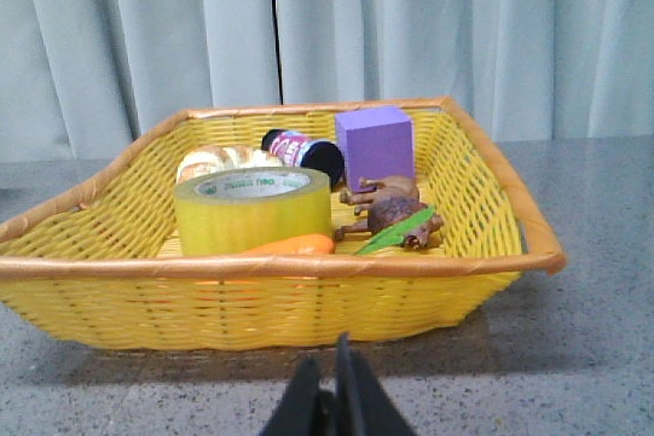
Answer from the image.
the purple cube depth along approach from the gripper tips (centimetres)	42
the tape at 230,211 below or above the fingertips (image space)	above
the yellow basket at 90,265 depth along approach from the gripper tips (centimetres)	16
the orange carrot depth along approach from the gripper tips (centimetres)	20
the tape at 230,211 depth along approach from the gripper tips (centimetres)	26
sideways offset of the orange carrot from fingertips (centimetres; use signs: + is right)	-1
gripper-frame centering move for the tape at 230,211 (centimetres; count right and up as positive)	(-6, -4)
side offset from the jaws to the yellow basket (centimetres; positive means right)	-11
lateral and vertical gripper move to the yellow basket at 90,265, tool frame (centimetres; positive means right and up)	(-11, -4)
